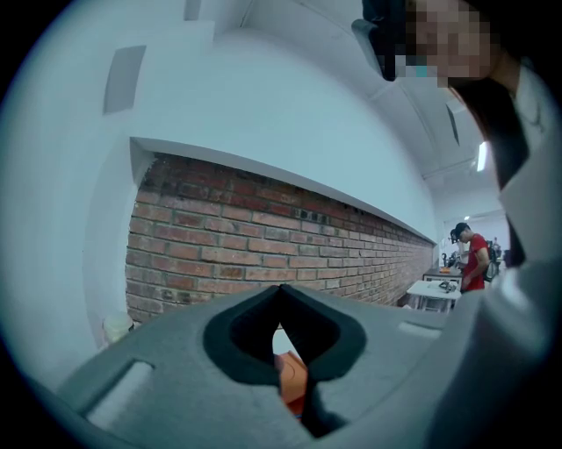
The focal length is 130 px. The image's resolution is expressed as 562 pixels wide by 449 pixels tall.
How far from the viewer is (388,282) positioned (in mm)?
1009

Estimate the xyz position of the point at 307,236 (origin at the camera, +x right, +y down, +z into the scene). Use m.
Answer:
(0.134, 0.066, 0.654)

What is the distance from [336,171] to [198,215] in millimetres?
645

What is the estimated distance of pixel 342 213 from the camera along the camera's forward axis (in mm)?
785

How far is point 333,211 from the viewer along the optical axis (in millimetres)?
752

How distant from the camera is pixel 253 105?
43.8cm

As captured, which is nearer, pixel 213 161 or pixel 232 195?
pixel 213 161

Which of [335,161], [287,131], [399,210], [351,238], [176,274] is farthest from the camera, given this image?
[399,210]

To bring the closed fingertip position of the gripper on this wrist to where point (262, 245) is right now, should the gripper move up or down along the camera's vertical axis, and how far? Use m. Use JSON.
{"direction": "down", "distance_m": 0.040}

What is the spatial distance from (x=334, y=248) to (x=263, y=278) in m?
0.429

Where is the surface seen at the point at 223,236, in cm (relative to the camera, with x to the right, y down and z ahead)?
(-22.4, 5.1, 49.0)

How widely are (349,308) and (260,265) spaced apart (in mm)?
504

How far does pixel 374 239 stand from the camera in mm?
929

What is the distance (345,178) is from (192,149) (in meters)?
0.674

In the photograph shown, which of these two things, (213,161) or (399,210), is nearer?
(213,161)

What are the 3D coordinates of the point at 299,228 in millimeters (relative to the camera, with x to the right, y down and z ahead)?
(87, 26, 637)

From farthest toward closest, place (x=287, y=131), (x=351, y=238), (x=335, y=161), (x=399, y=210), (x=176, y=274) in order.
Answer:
(x=399, y=210) > (x=351, y=238) > (x=335, y=161) > (x=287, y=131) > (x=176, y=274)

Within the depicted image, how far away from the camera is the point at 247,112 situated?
42.3 cm

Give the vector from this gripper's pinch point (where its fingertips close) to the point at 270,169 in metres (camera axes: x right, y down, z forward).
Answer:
(-0.050, -0.255, 0.366)

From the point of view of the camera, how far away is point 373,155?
2.767 ft

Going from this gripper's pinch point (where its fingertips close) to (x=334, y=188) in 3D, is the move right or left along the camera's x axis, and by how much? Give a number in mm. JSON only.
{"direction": "right", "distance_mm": 235}

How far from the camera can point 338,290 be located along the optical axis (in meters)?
0.704

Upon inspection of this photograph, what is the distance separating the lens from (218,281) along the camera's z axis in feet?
1.497

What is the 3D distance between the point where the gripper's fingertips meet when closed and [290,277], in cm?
51.5

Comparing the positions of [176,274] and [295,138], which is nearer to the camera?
[176,274]

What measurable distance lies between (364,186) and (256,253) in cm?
71.0

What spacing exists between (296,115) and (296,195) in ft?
1.310
